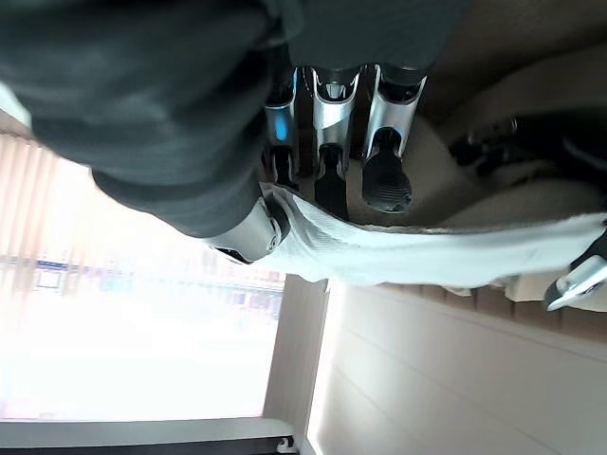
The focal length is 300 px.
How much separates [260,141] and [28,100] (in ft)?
0.183

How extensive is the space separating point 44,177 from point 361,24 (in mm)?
1803

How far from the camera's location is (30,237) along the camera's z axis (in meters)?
1.418

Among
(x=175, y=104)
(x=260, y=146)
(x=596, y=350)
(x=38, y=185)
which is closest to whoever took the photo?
(x=175, y=104)

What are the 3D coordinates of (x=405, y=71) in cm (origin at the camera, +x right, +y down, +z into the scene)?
(4.0, -5.9, 10.4)

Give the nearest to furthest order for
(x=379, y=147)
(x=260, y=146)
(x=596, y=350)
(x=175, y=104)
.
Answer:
(x=175, y=104)
(x=260, y=146)
(x=379, y=147)
(x=596, y=350)

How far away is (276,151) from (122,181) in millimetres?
90

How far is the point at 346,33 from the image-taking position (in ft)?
0.246

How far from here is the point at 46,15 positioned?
0.051 metres

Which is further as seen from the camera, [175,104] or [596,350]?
[596,350]

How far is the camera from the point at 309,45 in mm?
78

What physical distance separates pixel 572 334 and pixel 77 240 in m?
2.068

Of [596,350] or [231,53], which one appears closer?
[231,53]

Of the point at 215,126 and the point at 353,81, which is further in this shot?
the point at 353,81

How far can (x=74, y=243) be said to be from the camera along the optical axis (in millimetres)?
1507

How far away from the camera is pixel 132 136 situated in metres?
0.068

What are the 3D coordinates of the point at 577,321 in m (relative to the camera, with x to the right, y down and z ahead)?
(0.902, 0.252, 0.930)

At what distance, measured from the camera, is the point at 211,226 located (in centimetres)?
10.2

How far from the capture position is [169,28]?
0.055m

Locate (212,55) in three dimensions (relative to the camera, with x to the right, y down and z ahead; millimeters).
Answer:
(-16, -39, 63)

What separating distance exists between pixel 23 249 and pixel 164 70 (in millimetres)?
1824

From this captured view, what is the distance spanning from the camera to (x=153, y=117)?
6.4 centimetres

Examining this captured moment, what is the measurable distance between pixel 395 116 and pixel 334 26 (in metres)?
0.060
